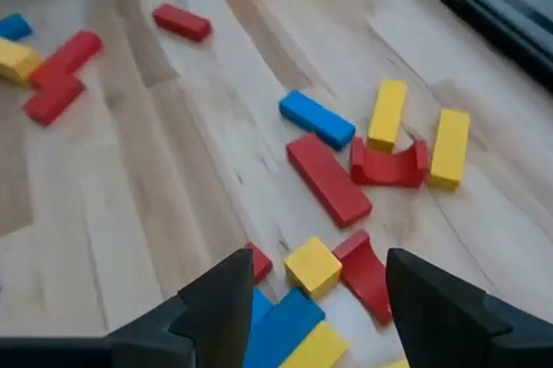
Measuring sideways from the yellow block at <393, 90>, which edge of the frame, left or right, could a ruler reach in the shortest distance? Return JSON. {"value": "right"}
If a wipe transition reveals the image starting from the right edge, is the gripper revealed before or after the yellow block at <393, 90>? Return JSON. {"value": "after"}
